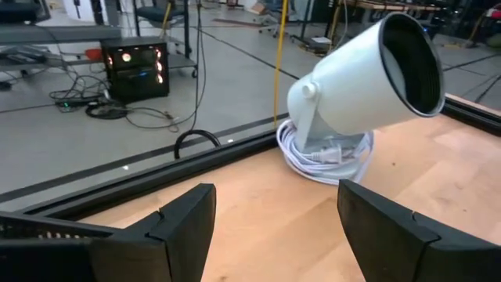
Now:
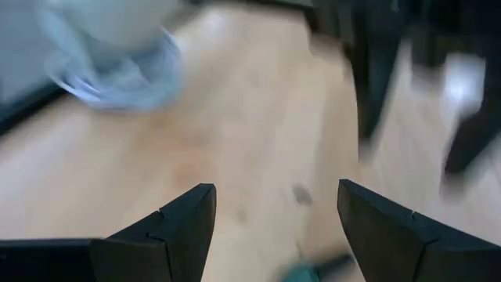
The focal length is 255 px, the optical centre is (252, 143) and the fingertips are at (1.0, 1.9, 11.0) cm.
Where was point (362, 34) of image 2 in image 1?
out of view
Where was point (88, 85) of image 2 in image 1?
[294, 148]
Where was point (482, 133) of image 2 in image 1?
out of view
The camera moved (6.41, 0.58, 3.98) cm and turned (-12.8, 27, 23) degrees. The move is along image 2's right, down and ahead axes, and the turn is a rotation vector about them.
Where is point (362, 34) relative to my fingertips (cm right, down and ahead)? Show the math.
Match in image 1: out of view, so can't triangulate
Depth by eye ≈ 15.0 cm
Right of the camera ≈ 6.6 cm
Down from the camera ≈ -6.5 cm
Offset = (right, down, depth) − fingertips = (6.6, -6.5, 15.0) − (1.0, 1.9, 11.0) = (5.6, -8.4, 4.0) cm
Between the fingers? no
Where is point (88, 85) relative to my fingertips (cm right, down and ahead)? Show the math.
Match in image 1: (294, 148)
Lens distortion: small
With the camera's turn undone = (294, 148) rotated by (12.8, -27, -23) degrees = (160, 97)
Disparity in x = 160 − 88 = 72 px
Pixels from centre = 160 − 252 = -92 px
Depth = (focal length × move right − pixels from centre × move ahead) ÷ disparity = (255 × 6.41 − (-92) × 3.98) ÷ 72 = (1634.55 − (-366.16)) ÷ 72 = 2000.71 ÷ 72 = 27.8 cm
Right of the camera ≈ -18.1 cm
Down from the camera ≈ -6.4 cm
Offset = (right, down, depth) − fingertips = (-18.1, -6.4, 27.8) − (1.0, 1.9, 11.0) = (-19.1, -8.3, 16.8) cm
Between the fingers? no
